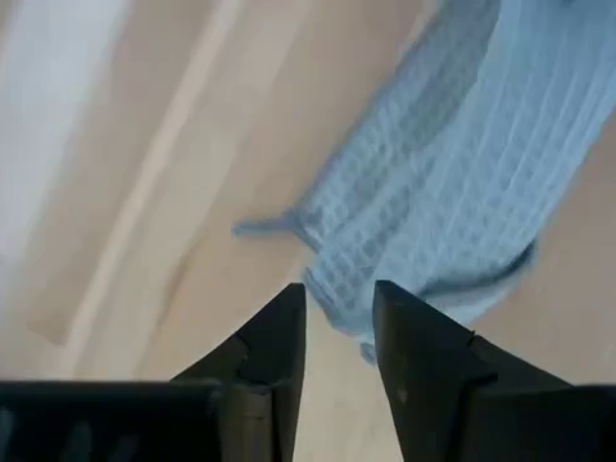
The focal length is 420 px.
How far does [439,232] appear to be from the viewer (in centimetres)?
17.7

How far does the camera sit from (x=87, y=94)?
0.731 ft

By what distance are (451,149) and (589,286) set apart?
0.08m

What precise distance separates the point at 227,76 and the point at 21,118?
0.13 metres

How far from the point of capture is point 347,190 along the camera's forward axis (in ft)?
0.61

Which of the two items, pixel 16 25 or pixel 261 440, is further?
pixel 16 25

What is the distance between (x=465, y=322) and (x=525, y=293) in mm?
29

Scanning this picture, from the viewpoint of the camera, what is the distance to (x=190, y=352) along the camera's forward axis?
0.683 ft

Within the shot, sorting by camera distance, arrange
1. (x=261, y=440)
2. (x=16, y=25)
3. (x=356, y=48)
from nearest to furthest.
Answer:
(x=261, y=440) → (x=356, y=48) → (x=16, y=25)

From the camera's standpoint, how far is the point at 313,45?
201mm

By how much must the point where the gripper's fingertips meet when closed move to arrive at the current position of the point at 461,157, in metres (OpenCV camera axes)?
(0.056, -0.051, 0.063)

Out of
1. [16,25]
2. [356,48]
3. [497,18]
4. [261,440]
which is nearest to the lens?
[261,440]

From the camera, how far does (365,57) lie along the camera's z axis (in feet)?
0.64

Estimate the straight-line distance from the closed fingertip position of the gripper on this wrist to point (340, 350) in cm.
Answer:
9.3

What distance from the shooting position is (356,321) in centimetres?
18.9

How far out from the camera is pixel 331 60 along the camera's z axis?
19.9cm

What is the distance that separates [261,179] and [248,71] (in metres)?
0.06

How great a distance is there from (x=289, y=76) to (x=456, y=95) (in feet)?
0.26

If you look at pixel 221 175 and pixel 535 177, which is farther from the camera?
pixel 221 175

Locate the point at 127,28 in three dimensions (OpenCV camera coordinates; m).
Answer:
(-0.097, -0.108, 0.219)

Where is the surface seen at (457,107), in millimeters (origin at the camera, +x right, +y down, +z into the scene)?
(61, -51, 173)

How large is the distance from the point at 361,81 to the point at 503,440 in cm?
17.4

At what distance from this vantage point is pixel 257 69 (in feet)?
0.67

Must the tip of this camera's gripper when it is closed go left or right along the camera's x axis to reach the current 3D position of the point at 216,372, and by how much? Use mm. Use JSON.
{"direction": "left", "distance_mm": 21}

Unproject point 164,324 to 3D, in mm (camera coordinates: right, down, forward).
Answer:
(-74, 48, 211)

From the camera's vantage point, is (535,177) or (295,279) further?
(295,279)

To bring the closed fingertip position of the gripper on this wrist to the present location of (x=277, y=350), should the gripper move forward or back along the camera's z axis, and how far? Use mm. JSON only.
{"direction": "back", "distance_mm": 40}
